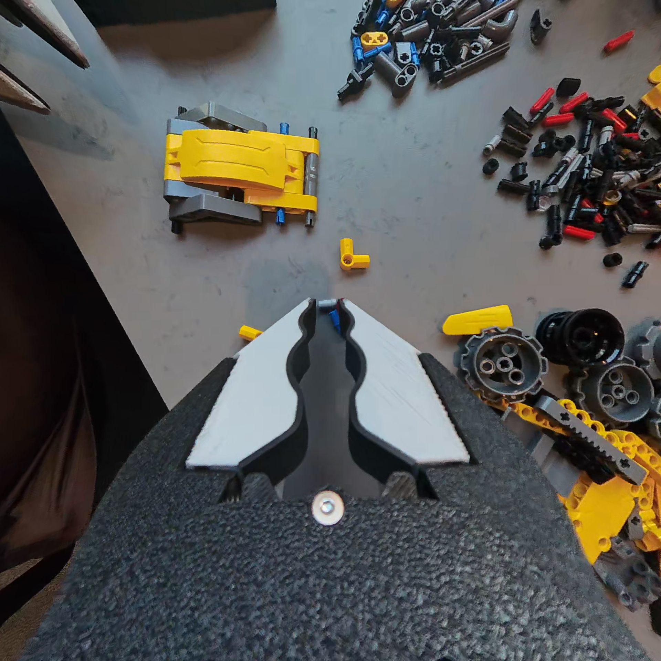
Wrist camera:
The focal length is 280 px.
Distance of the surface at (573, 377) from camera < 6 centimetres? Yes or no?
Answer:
no
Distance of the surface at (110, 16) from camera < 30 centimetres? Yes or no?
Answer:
yes
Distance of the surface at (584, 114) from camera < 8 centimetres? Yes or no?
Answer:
no
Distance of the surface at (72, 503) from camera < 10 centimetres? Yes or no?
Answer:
no
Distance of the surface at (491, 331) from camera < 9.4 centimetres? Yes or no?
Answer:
no
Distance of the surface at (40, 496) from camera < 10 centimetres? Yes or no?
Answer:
no
